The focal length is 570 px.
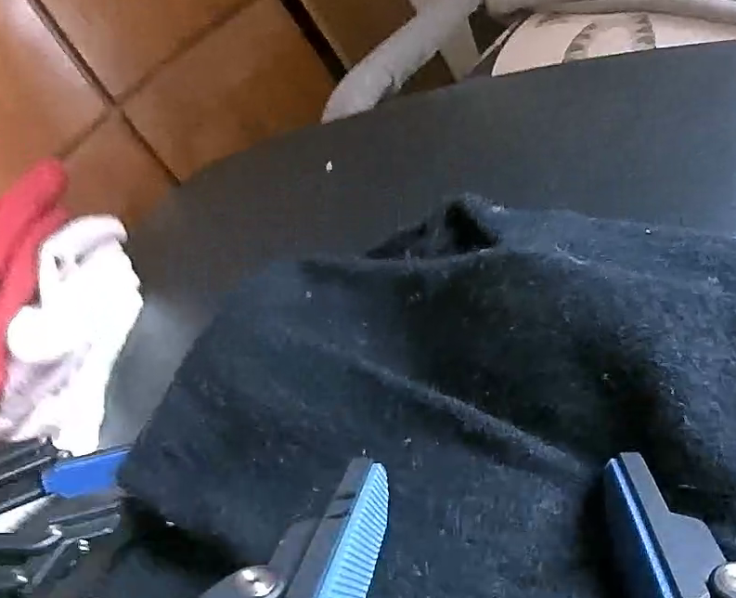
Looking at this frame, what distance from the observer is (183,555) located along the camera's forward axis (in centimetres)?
17.4

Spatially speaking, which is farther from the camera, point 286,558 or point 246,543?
point 246,543

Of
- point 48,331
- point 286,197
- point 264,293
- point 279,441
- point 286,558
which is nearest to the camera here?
point 286,558

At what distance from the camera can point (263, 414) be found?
0.568ft

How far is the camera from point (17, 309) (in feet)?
1.118

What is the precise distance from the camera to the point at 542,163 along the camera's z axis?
0.828 ft

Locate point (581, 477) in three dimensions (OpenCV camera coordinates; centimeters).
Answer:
(4.3, 3.7, 10.8)

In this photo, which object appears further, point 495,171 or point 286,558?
point 495,171

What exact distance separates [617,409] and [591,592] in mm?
40

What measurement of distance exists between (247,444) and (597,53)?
1.736 ft

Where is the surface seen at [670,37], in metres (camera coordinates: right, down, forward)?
(0.280, -0.260, 0.453)

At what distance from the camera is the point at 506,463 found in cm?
11.9

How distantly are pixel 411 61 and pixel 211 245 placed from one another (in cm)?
39.8

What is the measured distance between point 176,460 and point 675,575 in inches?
6.28

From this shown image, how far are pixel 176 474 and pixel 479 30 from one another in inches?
30.86

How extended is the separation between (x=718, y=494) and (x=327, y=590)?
0.072 m

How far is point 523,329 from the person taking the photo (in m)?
0.135

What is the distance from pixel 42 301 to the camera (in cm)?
35.8

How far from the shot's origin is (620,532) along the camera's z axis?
0.089 m

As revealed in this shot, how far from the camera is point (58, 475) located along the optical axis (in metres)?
0.218

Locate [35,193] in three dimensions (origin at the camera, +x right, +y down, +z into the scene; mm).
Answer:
(-292, -89, 426)

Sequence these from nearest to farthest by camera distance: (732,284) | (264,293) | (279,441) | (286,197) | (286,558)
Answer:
(286,558)
(732,284)
(279,441)
(264,293)
(286,197)

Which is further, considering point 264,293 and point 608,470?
point 264,293
